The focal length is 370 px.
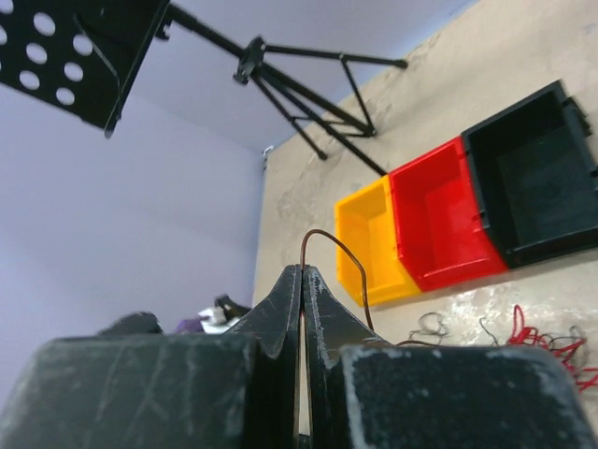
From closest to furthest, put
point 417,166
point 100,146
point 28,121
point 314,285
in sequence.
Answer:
1. point 314,285
2. point 417,166
3. point 28,121
4. point 100,146

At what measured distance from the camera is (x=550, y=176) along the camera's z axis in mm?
448

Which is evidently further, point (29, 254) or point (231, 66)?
point (231, 66)

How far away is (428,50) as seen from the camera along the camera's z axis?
0.68 metres

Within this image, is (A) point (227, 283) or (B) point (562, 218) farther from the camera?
(A) point (227, 283)

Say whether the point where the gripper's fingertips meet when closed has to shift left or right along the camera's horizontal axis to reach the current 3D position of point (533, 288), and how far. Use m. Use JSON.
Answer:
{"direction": "right", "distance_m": 0.273}

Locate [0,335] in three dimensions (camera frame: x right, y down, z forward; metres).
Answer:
(-0.550, 0.189, 0.653)

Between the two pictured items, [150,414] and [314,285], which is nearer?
[150,414]

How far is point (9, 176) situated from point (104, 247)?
0.22 m

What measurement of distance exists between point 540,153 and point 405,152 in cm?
23.2

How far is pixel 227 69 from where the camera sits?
0.86 meters

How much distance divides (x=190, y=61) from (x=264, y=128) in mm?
266

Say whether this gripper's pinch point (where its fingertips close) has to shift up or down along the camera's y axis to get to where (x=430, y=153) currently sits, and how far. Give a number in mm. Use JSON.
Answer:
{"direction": "up", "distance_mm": 124}

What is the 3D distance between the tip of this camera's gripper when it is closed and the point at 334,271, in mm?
578

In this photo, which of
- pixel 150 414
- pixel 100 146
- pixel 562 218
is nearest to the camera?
pixel 150 414

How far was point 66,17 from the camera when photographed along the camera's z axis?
0.45 metres

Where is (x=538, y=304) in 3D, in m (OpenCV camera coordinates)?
(0.272, 0.087, 0.426)

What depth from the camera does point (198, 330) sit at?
2.363 ft

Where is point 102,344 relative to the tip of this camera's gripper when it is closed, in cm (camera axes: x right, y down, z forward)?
(-1.7, -0.7, -11.6)

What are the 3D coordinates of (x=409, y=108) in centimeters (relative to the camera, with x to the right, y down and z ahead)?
(19.1, -22.4, 67.7)

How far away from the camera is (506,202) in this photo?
477 mm

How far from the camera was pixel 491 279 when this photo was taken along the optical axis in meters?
0.48

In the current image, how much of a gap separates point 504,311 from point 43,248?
0.82 metres

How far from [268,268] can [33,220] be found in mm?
505

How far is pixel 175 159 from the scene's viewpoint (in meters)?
0.97

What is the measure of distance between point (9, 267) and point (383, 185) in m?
0.70

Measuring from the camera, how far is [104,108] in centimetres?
53.6
